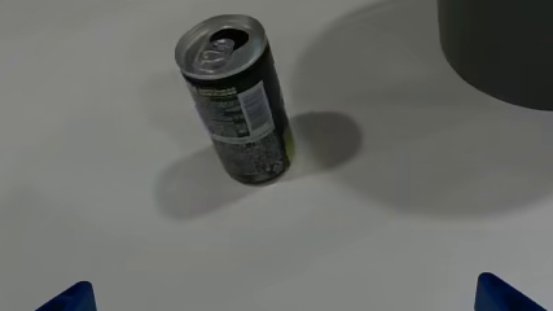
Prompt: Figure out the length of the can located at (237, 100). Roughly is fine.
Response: 11 centimetres

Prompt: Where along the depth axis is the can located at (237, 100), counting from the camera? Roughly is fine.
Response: 28 centimetres

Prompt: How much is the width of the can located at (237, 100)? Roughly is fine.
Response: 5 centimetres

